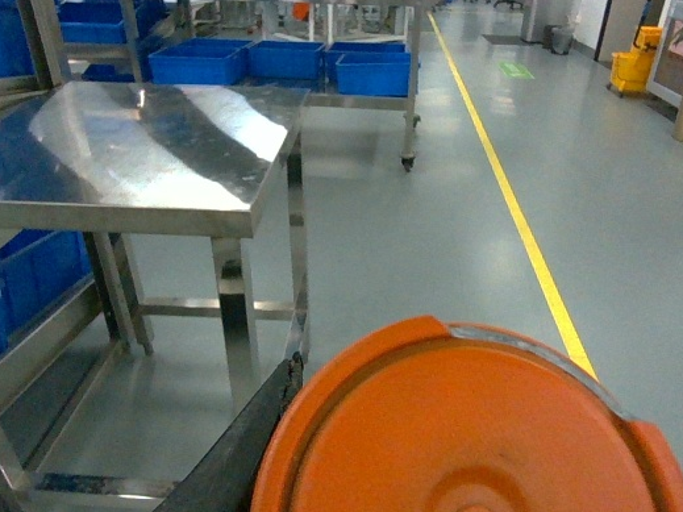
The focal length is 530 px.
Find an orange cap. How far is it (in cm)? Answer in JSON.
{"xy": [452, 433], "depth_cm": 6.7}
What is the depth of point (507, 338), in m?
0.07
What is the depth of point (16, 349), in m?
1.14
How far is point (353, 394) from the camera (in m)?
0.07
